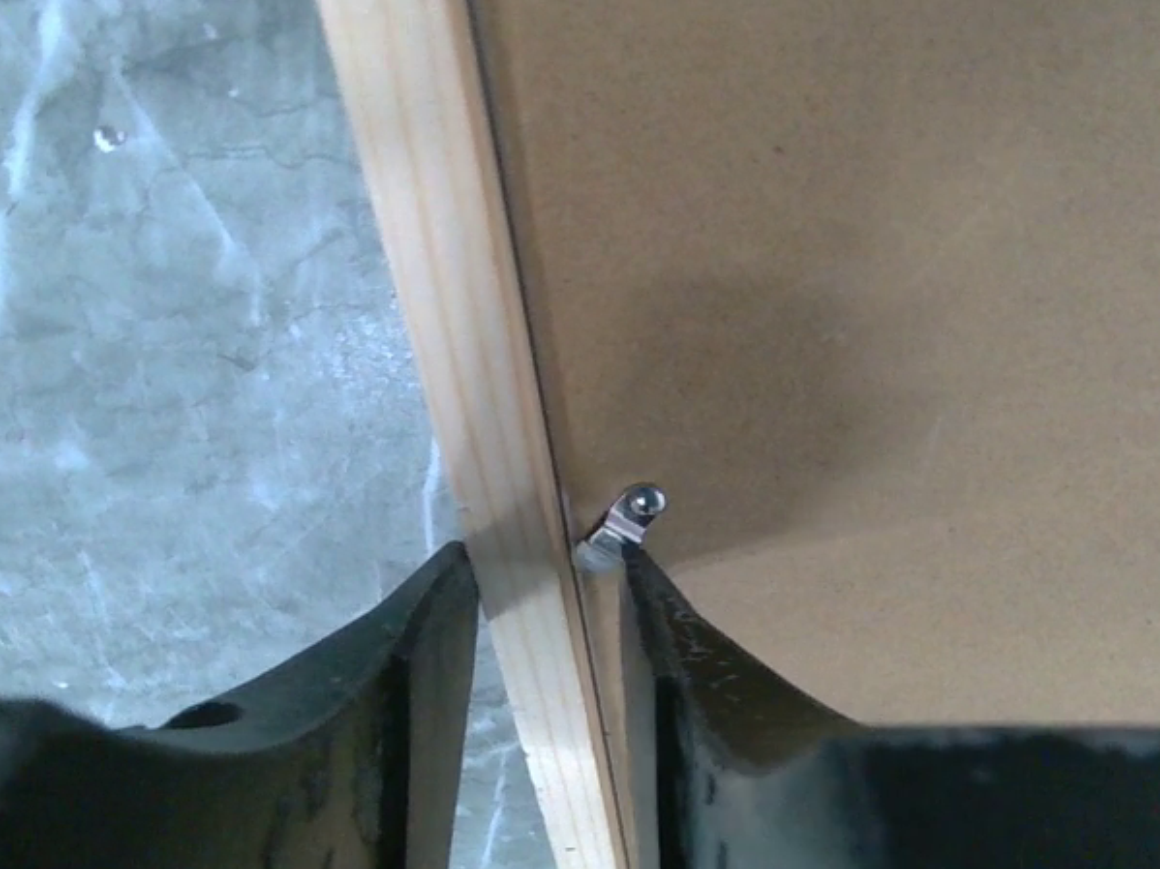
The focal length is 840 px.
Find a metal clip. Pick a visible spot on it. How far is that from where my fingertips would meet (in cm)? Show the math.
Where the fingertips would meet: pixel (548, 560), depth ≈ 14.9 cm
Metal clip: pixel (626, 519), depth ≈ 14.2 cm
Forward = object depth − fingertip depth = 14.2 − 14.9 = -0.7 cm
Right of the fingertips ≈ 1.4 cm
Down from the fingertips ≈ -0.8 cm
Straight-line distance = √(forward² + right² + down²) = √((-0.7)² + 1.4² + (-0.8)²) = 1.8 cm
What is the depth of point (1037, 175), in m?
0.109
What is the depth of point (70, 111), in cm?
11.8
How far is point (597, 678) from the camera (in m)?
0.165
